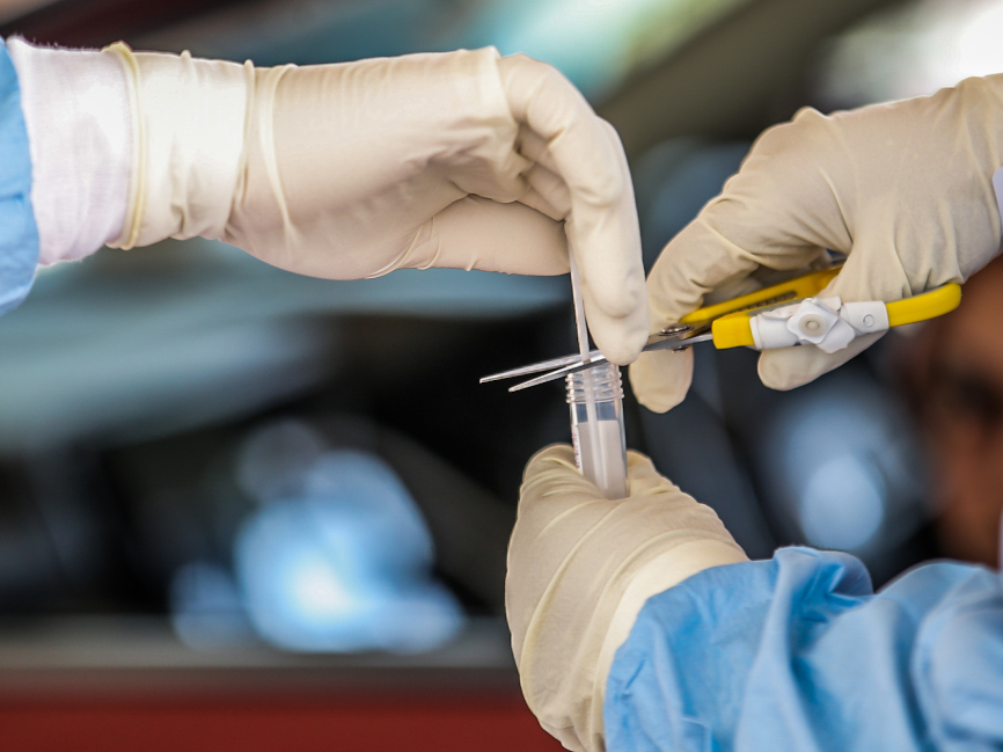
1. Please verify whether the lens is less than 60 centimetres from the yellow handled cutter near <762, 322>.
Yes
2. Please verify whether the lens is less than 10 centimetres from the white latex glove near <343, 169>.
No
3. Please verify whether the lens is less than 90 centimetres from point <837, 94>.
Yes
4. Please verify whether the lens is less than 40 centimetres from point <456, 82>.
Yes
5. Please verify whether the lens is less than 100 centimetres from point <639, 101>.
Yes
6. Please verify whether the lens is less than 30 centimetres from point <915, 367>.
No
